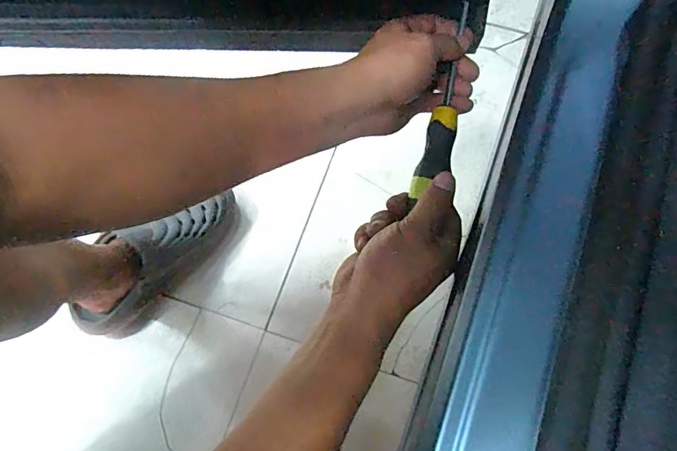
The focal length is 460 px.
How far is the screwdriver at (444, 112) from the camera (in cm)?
39.5
